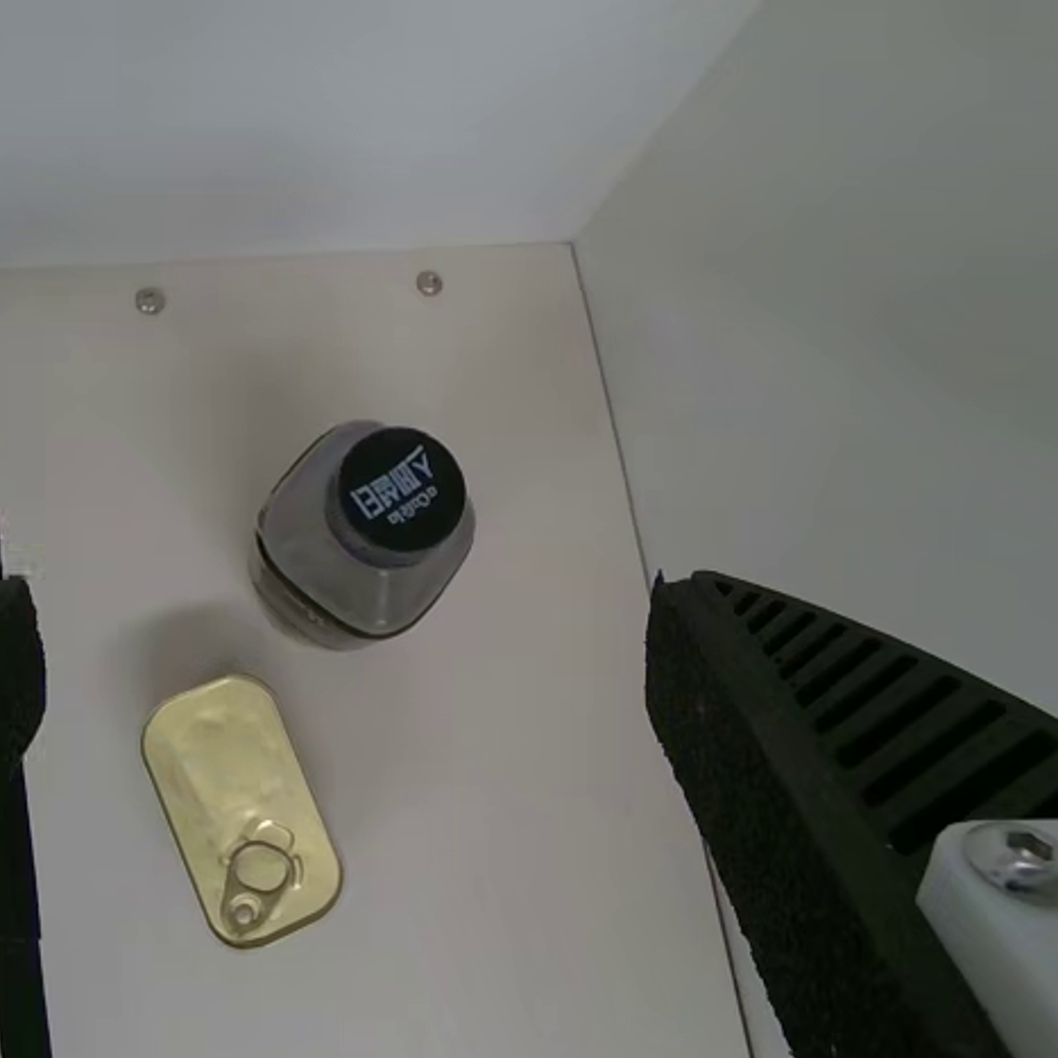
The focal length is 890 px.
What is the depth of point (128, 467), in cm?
40.3
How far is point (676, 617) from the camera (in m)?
0.105
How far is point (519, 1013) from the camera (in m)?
0.394
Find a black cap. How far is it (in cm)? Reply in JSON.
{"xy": [399, 481], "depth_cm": 25.8}
